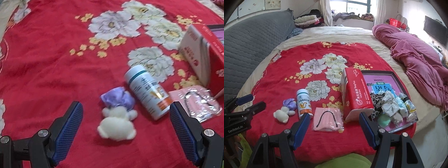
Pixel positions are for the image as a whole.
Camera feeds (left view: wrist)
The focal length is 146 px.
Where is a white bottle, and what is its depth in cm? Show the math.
Pixel: (147, 93)
Endpoints: (138, 99), (158, 83)
Span in pixels = √((158 − 138)² + (99 − 83)²) = 26 px
Physical span ≈ 4.9 cm
Distance = focal length × physical span ÷ span in pixels = 146 × 4.9 ÷ 26 = 27.5 cm
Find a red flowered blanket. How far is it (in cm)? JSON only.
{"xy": [47, 68], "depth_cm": 30.6}
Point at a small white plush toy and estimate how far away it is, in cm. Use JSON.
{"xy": [117, 125], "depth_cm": 21.6}
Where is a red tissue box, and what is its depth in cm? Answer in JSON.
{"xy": [212, 59], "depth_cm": 28.1}
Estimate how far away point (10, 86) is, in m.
0.265
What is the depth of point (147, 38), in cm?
39.8
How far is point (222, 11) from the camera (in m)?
0.647
